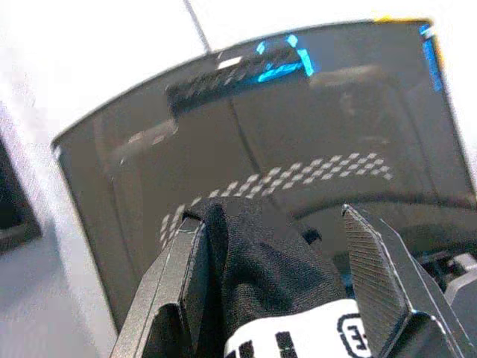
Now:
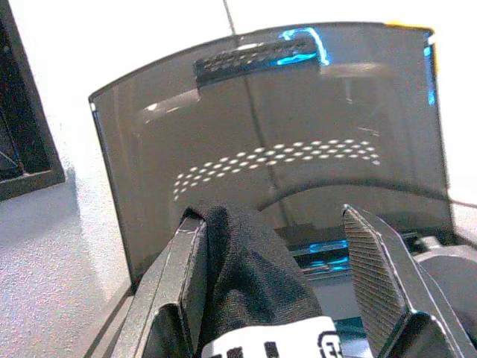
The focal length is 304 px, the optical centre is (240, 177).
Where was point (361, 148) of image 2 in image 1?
[368, 161]
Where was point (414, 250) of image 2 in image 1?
[449, 271]
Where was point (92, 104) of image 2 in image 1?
[58, 148]
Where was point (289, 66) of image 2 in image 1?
[274, 81]
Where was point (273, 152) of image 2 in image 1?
[269, 178]
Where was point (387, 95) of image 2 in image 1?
[390, 98]
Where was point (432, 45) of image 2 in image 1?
[432, 38]
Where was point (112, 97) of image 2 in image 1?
[79, 138]
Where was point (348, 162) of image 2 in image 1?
[355, 180]
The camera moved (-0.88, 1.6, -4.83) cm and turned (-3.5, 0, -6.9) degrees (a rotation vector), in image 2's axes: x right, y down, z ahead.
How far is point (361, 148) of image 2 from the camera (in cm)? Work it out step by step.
Match in image 1: (368, 161)
Lens distortion: small
Corrected for the turn = (368, 161) rotated by (3.5, 0, 6.9) degrees = (371, 158)
Disparity in x = 371 - 361 = 10 px
Pixels from centre = 371 - 240 = 131 px
Depth = (focal length · move right - pixels from centre · move ahead) / disparity = (304 · (-0.88) - 131 · (-4.83)) / 10 = (-267.52 - (-632.73)) / 10 = 365.21 / 10 = 36.5 cm
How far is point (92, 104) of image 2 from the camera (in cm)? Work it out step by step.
Match in image 1: (58, 148)
Lens distortion: small
Corrected for the turn = (58, 148) rotated by (3.5, 0, 6.9) degrees = (62, 107)
Disparity in x = 62 - 92 = -30 px
Pixels from centre = 62 - 240 = -178 px
Depth = (focal length · move right - pixels from centre · move ahead) / disparity = (304 · (-0.88) - (-178) · (-4.83)) / (-30) = (-267.52 - 859.74) / (-30) = -1127.26 / (-30) = 37.6 cm
